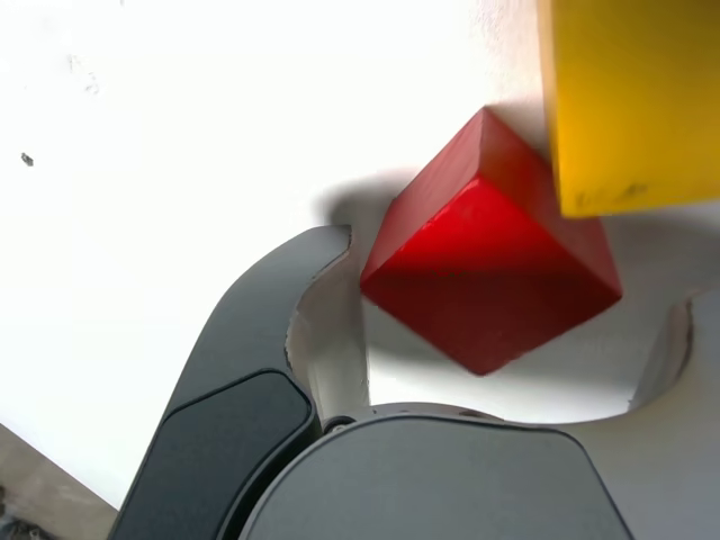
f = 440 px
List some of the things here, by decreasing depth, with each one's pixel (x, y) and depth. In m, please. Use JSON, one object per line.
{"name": "red cube", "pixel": [477, 255], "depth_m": 0.090}
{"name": "yellow cube", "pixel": [632, 87], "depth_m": 0.066}

